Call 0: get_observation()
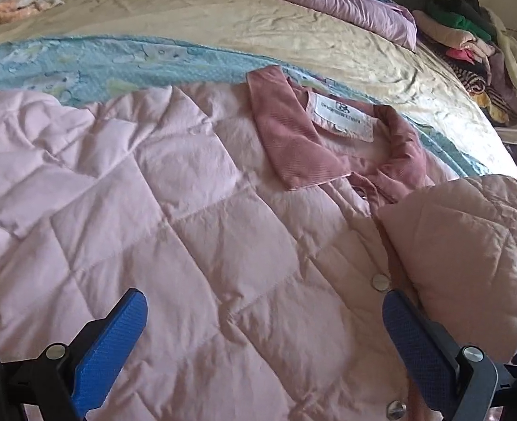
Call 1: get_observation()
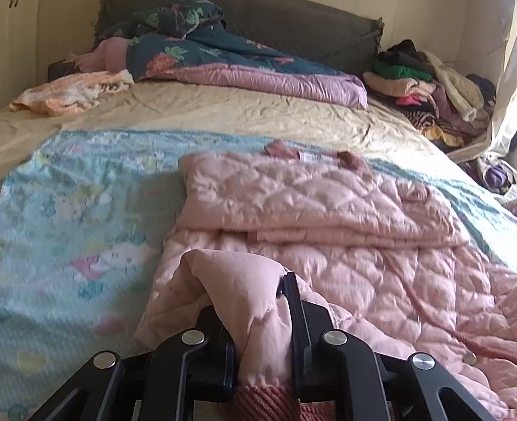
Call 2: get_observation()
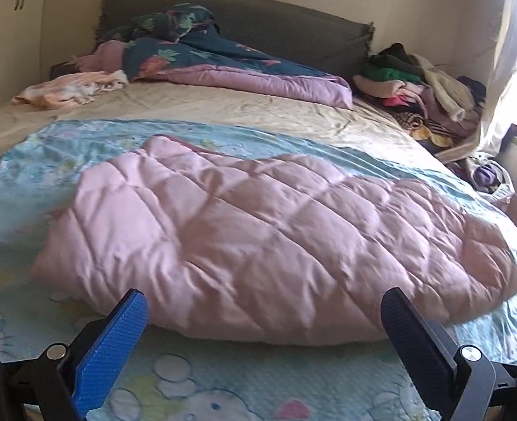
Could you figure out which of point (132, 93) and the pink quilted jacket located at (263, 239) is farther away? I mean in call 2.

point (132, 93)

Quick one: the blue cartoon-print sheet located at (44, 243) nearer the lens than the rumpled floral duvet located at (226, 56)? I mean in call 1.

yes

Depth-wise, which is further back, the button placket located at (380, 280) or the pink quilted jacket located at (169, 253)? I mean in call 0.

the button placket

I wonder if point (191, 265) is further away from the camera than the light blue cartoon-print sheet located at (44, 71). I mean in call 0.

no

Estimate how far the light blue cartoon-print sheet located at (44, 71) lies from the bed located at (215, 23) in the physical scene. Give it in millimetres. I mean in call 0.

about 349 mm

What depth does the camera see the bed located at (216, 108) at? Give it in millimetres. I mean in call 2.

about 962 mm

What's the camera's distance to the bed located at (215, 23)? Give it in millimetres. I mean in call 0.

about 488 mm

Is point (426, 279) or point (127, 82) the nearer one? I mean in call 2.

point (426, 279)

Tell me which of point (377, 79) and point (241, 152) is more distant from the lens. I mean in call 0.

point (377, 79)

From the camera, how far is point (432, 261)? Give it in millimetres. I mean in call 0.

about 191 mm

